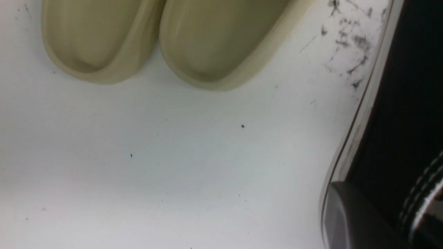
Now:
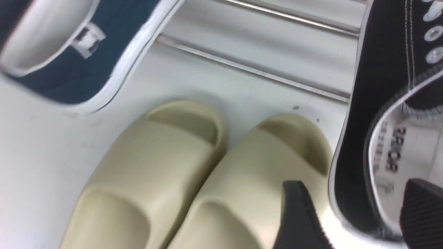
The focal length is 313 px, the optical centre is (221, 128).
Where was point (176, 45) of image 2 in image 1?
out of view
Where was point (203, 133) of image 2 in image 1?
out of view
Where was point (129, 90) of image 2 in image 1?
out of view
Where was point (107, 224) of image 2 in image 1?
out of view
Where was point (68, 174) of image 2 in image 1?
out of view
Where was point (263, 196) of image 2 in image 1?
out of view
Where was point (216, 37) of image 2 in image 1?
out of view
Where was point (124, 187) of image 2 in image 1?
out of view
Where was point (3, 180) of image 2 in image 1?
out of view
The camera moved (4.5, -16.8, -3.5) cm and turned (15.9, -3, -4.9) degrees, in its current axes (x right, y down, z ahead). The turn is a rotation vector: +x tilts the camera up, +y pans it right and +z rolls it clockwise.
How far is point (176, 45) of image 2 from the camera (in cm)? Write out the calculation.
In image 1: out of view, so can't triangulate
Depth: about 35.5 cm
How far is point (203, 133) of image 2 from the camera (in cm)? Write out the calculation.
In image 1: out of view, so can't triangulate
Depth: about 31.2 cm
